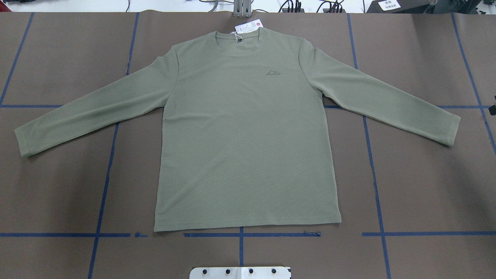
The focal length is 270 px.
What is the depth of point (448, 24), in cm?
102.8
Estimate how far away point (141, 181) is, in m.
0.807
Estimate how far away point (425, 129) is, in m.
0.869
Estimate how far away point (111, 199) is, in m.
0.788
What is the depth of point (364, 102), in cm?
90.2
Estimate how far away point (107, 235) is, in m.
0.753
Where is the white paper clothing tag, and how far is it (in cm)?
(254, 24), 102.1 cm
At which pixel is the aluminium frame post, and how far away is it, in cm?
(241, 8), 99.1 cm
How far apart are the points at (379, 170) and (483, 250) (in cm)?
34.2
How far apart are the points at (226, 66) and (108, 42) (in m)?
0.442
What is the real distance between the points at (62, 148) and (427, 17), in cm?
136.8
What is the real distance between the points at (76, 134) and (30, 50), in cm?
40.3
